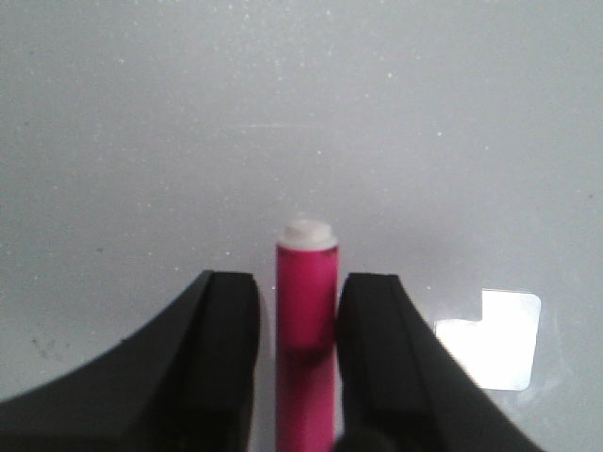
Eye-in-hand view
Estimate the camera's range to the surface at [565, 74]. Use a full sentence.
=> The surface at [565, 74] lies at roughly 0.121 m from the camera.
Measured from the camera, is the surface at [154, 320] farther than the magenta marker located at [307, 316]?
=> nope
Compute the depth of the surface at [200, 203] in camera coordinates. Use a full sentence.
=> The camera sees the surface at [200, 203] at a depth of 0.123 m.
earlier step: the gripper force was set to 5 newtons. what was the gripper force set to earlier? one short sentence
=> it was set to 5 newtons.
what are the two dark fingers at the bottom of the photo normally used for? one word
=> gripping
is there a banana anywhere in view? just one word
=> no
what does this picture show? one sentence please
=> two dark gripper fingers are around a deep pink stick-like object with a pale tip, over a plain grey surface with a white patch on the right.
